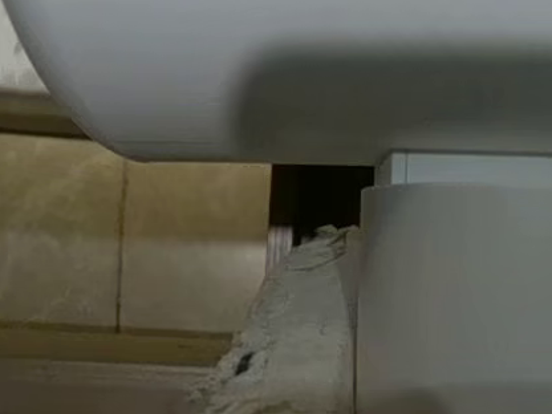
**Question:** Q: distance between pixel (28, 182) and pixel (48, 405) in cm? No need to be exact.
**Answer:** 32 cm

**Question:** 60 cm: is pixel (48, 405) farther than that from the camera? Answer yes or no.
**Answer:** Yes

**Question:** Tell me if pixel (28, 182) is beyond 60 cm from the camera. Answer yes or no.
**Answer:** Yes

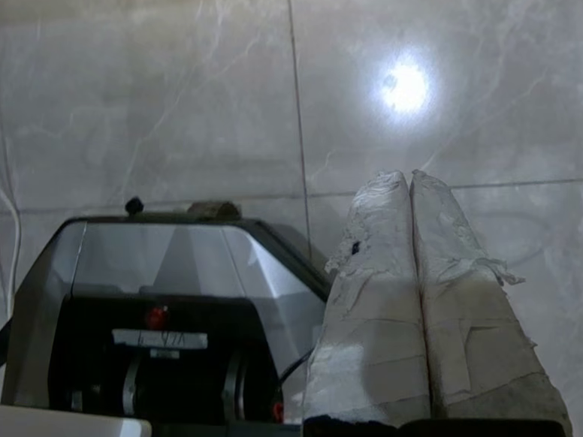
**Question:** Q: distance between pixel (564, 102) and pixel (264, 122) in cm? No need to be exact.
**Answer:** 46 cm

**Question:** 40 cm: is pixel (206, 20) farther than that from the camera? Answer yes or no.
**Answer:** Yes

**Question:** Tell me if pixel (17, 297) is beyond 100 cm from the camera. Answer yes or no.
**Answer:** No

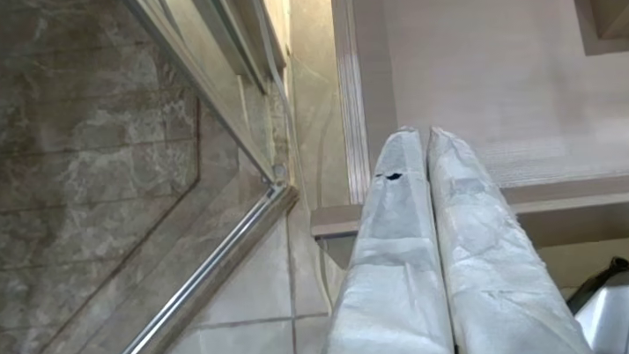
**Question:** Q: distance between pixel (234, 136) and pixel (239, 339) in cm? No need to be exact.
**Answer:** 30 cm

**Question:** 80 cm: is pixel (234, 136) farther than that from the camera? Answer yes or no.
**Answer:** No

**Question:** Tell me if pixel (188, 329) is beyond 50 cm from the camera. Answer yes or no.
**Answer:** Yes

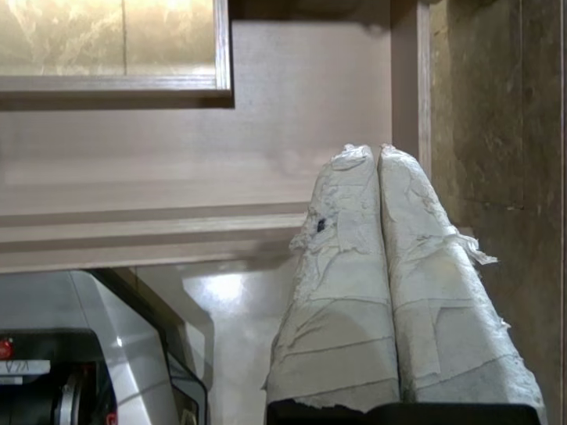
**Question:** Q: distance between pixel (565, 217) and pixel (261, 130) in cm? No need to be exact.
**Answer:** 43 cm

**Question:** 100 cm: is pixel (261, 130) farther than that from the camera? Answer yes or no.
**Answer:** No

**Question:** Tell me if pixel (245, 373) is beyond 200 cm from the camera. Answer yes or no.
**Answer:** No

